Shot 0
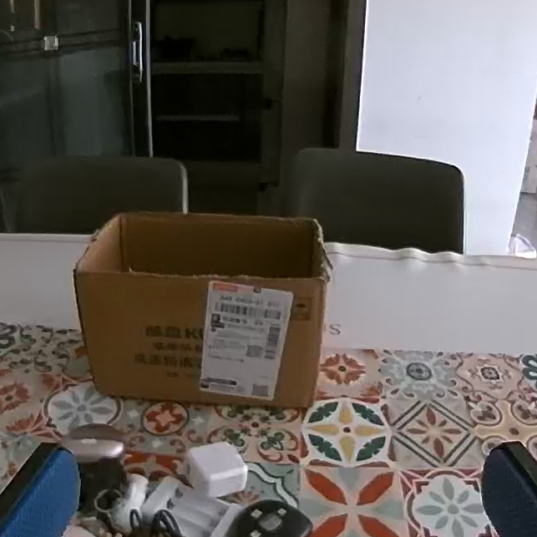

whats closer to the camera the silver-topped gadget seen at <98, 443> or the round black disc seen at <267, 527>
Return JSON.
{"answer": "round black disc"}
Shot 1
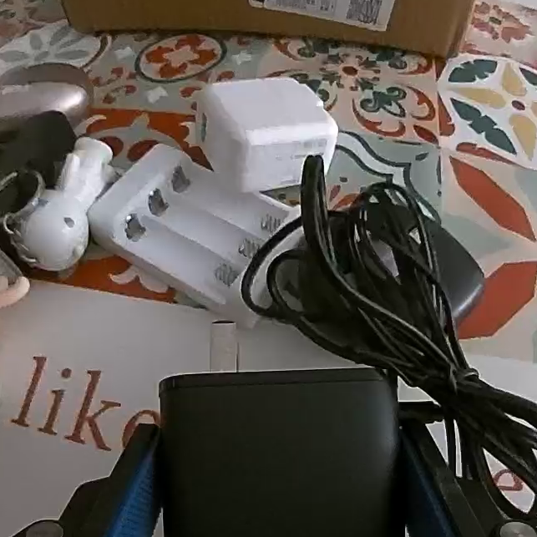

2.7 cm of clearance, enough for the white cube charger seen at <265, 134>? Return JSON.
{"answer": false}
